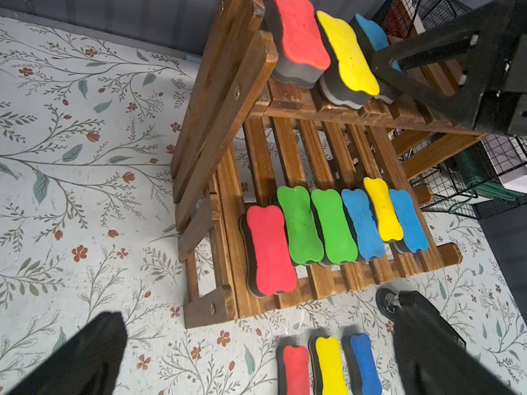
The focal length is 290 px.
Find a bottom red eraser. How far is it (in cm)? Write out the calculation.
Location: (293, 356)
Endpoints: (278, 381), (309, 381)
Size in the image = 309 - 278 = 31 px
Physical size: about 3.8 cm
Distance = focal length * physical size / size in the image = 290 * 3.8 / 31 = 35.5 cm
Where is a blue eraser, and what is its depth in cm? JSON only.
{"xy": [355, 199], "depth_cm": 30.6}
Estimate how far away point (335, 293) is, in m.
0.269
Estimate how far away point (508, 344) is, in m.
0.541
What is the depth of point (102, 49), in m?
0.466
